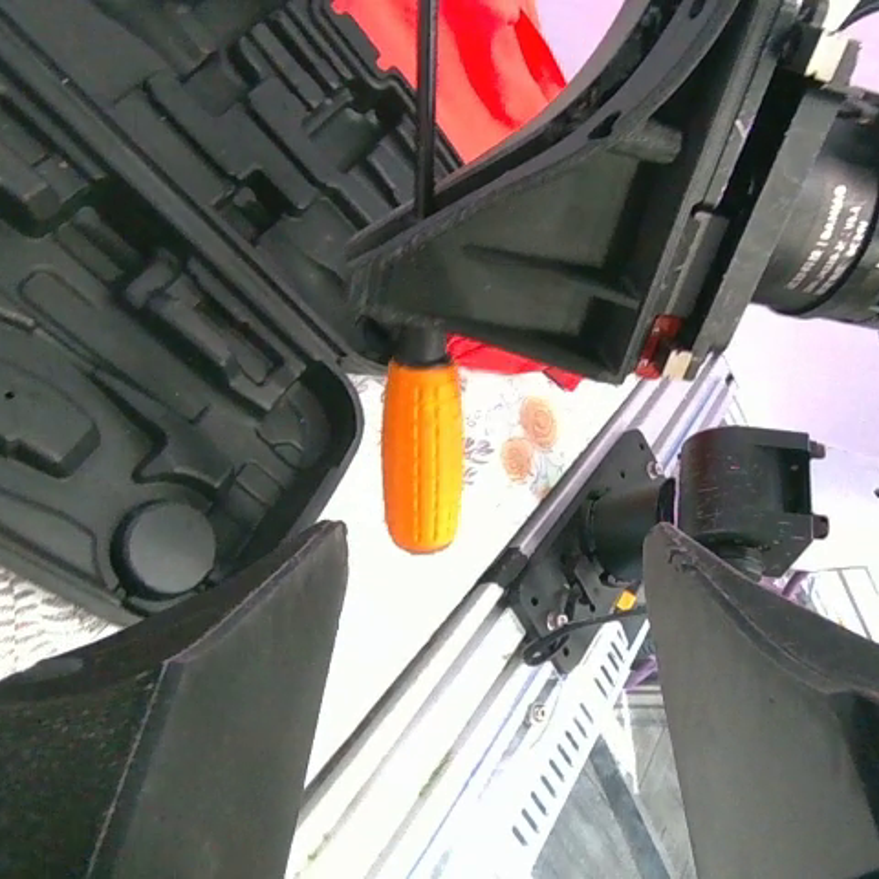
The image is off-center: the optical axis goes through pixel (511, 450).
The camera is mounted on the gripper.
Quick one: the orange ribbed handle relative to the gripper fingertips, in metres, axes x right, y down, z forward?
-0.022, -0.032, 0.062

